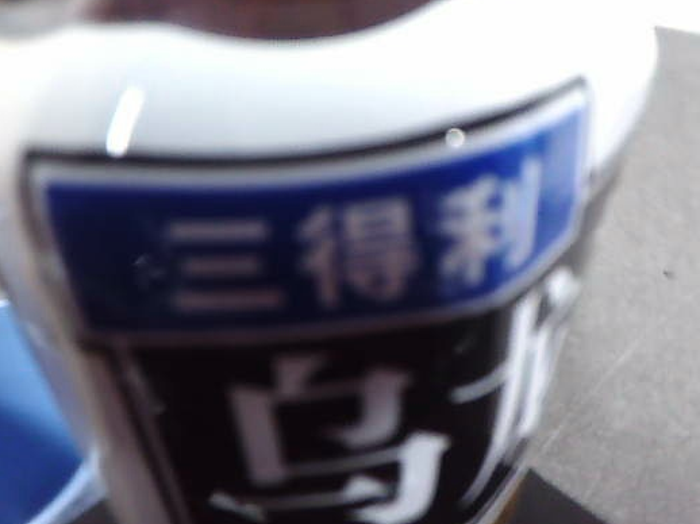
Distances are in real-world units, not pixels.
- Distance from the spot at (687, 265) to the spot at (353, 313)? A rough figure will do.
- 36 centimeters
- Relative to the spot at (426, 262), how far back does the spot at (337, 38) sit? A rough figure will do.
- 5 centimeters
- What's the z-distance of the spot at (577, 241) from the camera? A rough figure will do.
- 23 centimeters
- What depth would a depth sensor at the camera report for the spot at (157, 268)? A rough figure will do.
- 6 centimeters
